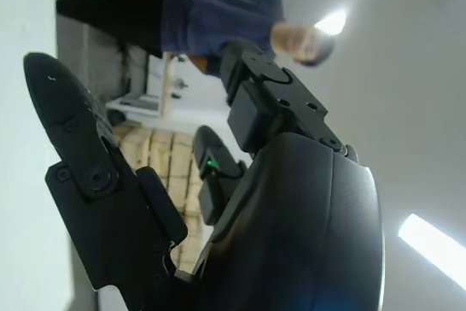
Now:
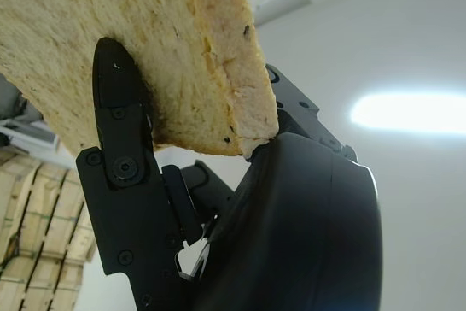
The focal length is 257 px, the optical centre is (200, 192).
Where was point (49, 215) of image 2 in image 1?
[166, 175]
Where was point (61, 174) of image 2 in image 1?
[169, 138]
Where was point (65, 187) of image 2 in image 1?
[174, 149]
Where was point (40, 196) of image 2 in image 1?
[157, 160]
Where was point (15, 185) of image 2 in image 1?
[138, 152]
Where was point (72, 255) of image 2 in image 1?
[190, 207]
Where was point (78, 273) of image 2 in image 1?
[197, 223]
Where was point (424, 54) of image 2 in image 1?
out of view
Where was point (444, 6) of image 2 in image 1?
out of view
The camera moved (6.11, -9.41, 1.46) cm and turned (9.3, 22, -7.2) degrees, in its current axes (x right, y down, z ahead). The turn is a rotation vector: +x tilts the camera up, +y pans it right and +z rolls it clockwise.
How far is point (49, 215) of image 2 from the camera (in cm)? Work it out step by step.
In image 1: (166, 175)
Lens distortion: small
Corrected for the turn = (166, 175) rotated by (-9.3, -22, 7.2) degrees = (54, 206)
Disparity in y = 206 − 215 = -9 px, too small to triangulate
Depth by eye ≈ 294.9 cm
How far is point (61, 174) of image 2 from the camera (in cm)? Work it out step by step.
In image 1: (169, 138)
Lens distortion: small
Corrected for the turn = (169, 138) rotated by (-9.3, -22, 7.2) degrees = (66, 166)
Disparity in y = 166 − 174 = -8 px, too small to triangulate
Depth by eye ≈ 298.1 cm
